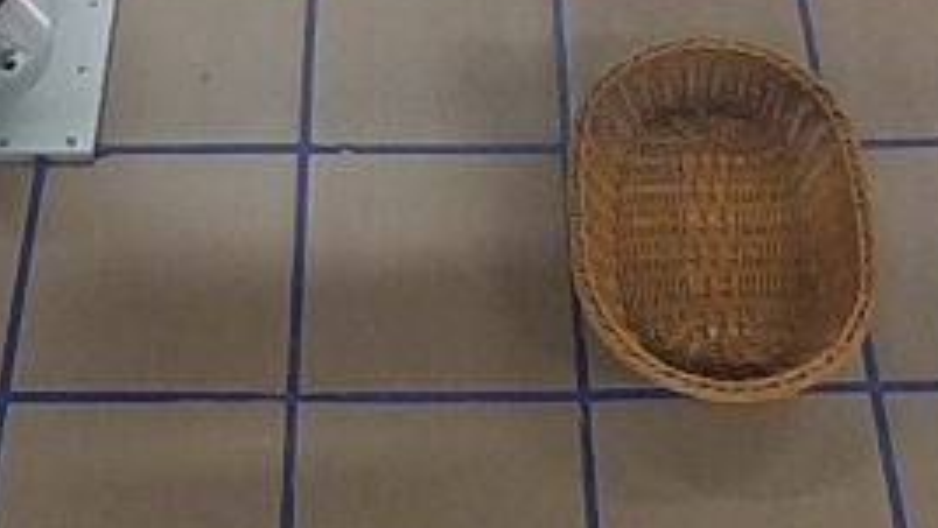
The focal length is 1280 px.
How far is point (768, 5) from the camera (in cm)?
126.0
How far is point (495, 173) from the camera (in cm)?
116.5
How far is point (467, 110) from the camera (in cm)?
120.1
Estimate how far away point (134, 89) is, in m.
1.220
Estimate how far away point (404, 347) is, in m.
1.086
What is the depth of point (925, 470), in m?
1.027
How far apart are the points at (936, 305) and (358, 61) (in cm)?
56.5
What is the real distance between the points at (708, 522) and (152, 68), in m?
0.656
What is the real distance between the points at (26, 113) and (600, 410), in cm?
58.8
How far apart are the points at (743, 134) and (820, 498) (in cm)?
33.3
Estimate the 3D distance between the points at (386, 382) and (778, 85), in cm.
43.8
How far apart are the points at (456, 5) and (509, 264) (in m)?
0.291
